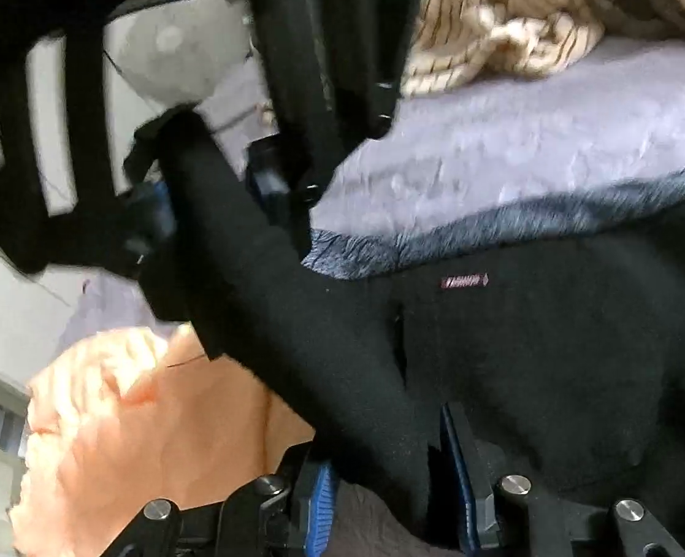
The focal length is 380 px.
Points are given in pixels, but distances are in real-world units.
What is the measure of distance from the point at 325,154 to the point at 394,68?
2.9cm

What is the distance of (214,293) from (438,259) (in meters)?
0.152

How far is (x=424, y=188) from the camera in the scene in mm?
274

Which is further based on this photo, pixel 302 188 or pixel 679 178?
pixel 679 178

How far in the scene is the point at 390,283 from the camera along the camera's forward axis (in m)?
0.212

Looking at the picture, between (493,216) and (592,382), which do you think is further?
(493,216)

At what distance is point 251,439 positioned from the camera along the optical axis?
198 millimetres

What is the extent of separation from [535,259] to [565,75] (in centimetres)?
25.2

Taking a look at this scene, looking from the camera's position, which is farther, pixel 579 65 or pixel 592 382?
pixel 579 65

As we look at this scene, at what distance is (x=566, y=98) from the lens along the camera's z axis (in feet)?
0.874

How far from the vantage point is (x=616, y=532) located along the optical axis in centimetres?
4.6

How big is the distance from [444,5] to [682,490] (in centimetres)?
63.3

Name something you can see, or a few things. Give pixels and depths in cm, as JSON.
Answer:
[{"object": "lavender quilted bedspread", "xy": [574, 129], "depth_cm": 23.8}, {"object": "peach garment", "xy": [133, 436], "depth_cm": 26.4}]

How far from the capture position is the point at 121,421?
11.22 inches

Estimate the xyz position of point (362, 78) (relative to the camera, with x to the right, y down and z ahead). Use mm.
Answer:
(3, -51, 87)

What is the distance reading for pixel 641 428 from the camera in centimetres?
10.8

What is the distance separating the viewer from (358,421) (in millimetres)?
80

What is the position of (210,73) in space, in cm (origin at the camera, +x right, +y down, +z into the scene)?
(-70.6, -105.4, 166.1)
